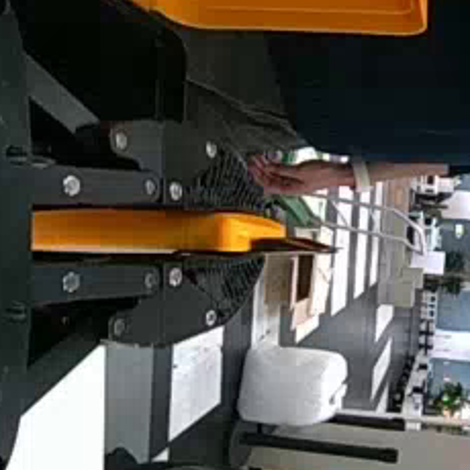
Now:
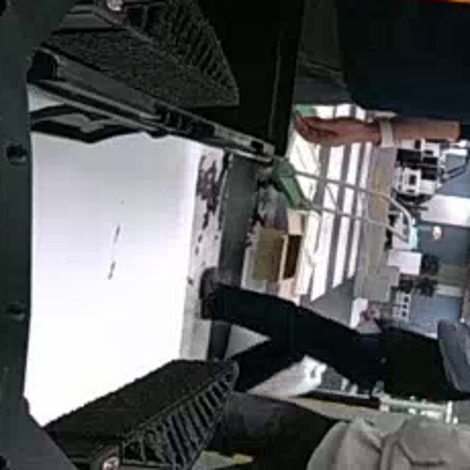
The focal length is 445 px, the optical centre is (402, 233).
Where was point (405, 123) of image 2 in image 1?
[383, 166]
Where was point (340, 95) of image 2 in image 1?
[297, 142]
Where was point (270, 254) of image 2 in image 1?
[281, 278]
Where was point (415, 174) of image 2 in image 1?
[433, 173]
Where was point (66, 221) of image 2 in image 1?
out of view
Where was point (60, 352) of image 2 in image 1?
out of view
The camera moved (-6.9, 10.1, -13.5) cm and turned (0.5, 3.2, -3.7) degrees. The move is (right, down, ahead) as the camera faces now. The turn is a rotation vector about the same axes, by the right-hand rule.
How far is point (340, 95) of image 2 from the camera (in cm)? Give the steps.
Match in image 1: (297, 142)
Lens distortion: small
With the camera's turn undone = (297, 142) rotated by (-0.5, -3.2, 3.7) degrees = (277, 137)
Disparity in x = 277 - 340 = -63 px
Pixels from centre = 277 - 402 = -125 px
Depth = (focal length * move right - pixels from centre * move ahead) / disparity = (445 * (-6.9) - (-125) * (-13.5)) / (-63) = (-3070.5 - 1687.5) / (-63) = -4758 / (-63) = 75.5 cm
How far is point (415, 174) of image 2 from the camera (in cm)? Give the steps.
Match in image 1: (433, 173)
Lens distortion: small
With the camera's turn undone = (433, 173) rotated by (-0.5, -3.2, 3.7) degrees = (412, 178)
Disparity in y = 178 - 174 = 4 px, too small to triangulate
Depth by eye: about 903.2 cm
